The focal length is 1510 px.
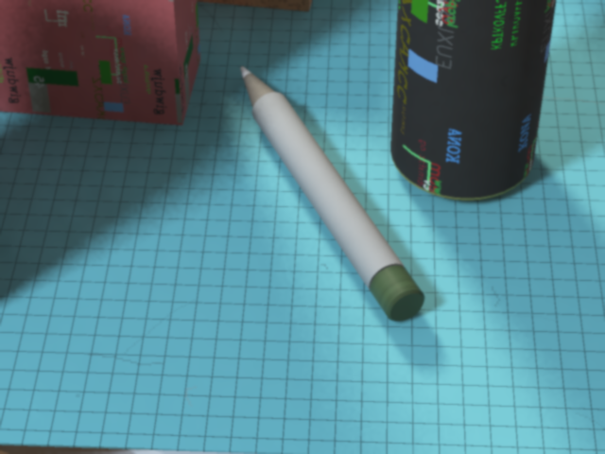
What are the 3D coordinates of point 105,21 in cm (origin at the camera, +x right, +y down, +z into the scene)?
(-7.1, -7.4, 54.5)

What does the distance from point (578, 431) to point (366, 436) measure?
6.6 centimetres

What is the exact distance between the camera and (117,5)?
0.539 meters

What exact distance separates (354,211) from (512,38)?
8.1 centimetres

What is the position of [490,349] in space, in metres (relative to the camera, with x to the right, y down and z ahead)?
(0.061, 0.040, 0.495)

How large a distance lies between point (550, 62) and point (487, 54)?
11.6cm

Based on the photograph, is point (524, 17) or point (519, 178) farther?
point (519, 178)

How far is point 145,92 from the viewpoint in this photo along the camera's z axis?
566 mm

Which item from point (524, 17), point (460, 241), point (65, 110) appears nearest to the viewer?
point (524, 17)

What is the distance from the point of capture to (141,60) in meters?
0.556

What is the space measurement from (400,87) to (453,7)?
5.0 centimetres

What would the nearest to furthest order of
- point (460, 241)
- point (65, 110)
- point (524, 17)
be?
1. point (524, 17)
2. point (460, 241)
3. point (65, 110)

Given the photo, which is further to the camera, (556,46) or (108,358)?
(556,46)

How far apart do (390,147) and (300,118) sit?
0.036m

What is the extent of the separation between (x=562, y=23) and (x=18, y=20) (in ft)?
0.732

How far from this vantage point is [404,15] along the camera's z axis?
505 millimetres

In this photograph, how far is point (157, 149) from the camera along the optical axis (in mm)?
567

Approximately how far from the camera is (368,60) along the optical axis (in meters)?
0.605

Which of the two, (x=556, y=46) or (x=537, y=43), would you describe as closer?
(x=537, y=43)

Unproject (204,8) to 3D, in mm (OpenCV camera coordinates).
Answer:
(-41, -91, 631)

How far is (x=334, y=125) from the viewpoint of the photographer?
22.70 inches

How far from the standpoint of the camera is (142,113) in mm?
573

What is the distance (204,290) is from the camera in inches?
20.26
